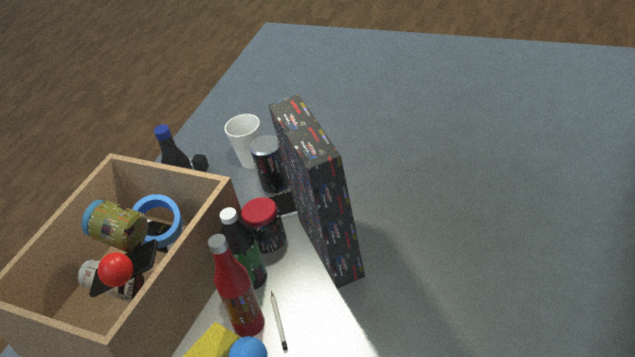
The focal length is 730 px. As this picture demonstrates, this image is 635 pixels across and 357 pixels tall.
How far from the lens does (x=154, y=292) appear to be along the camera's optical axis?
1.246 meters

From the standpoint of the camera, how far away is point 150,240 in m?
1.415

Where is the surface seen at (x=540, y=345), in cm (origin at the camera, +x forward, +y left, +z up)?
(121.8, -37.1, -27.7)

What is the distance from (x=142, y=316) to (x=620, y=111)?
110.0 centimetres

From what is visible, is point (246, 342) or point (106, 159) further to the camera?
point (106, 159)

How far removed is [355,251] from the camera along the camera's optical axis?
1.334 metres

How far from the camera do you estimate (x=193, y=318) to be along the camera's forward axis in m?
1.375

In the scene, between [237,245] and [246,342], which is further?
[237,245]

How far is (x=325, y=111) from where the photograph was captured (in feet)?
5.873

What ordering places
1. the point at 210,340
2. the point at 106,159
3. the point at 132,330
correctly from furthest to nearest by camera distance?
the point at 106,159 → the point at 210,340 → the point at 132,330

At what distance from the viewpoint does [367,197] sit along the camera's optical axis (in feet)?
5.067

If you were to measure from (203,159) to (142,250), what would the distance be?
14.12 inches

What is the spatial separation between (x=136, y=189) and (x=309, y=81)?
1.865ft

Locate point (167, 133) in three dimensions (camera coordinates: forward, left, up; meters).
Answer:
(1.452, 0.300, 0.089)

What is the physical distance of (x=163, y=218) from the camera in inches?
62.68

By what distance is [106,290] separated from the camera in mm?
1363

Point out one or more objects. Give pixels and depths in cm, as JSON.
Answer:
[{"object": "ball", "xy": [248, 356], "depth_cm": 122.9}, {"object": "bottle", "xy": [235, 290], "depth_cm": 124.2}]

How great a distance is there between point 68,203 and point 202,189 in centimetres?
26.2
